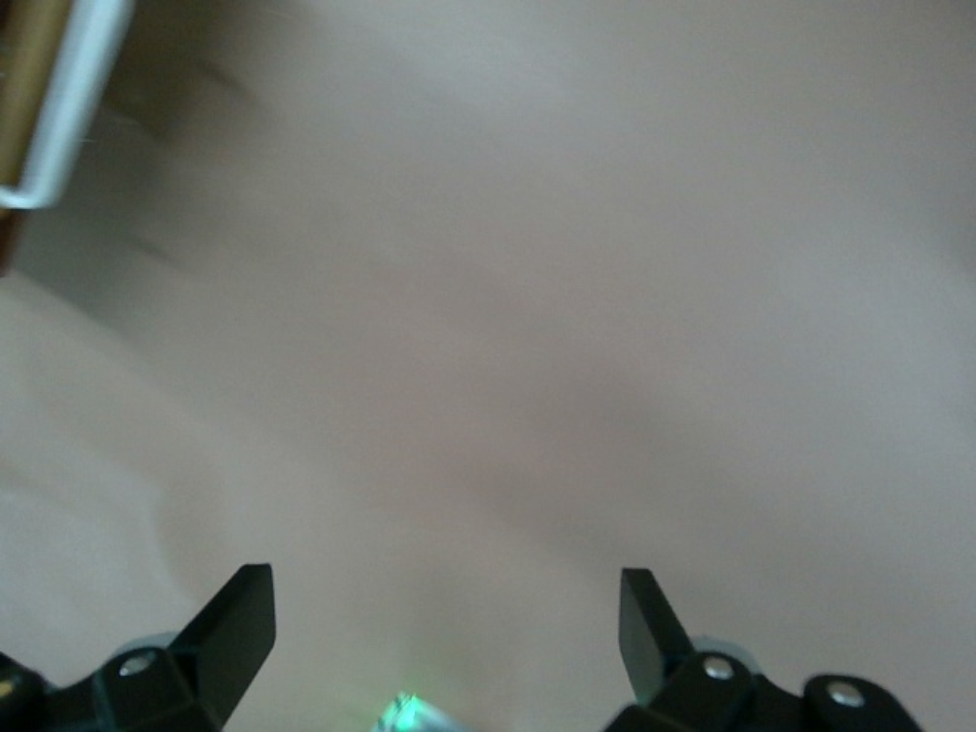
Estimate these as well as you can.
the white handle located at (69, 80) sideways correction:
0.244 metres to the left
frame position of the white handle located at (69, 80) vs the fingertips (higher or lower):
higher
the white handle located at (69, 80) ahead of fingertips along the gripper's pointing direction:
0.221 metres
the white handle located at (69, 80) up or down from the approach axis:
up
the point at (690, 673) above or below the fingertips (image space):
below
